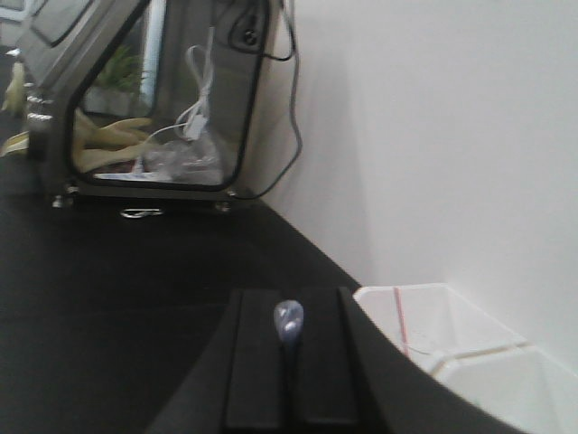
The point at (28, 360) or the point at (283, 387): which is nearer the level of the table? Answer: point at (28, 360)
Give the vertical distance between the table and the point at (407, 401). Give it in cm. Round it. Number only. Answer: 36
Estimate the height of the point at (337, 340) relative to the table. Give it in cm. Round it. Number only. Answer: 35
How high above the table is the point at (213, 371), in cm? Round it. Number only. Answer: 35
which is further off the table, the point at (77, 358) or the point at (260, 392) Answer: point at (260, 392)
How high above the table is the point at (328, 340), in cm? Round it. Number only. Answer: 35
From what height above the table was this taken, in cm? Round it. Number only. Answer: 41
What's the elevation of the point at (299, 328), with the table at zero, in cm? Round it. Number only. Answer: 35
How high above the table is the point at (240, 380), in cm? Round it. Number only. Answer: 35
